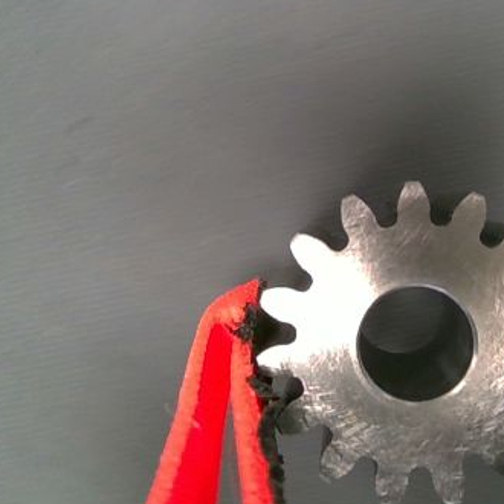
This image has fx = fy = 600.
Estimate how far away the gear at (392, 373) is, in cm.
7.9
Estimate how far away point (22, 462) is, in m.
0.10
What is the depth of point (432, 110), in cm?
10.7
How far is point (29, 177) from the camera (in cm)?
10.6
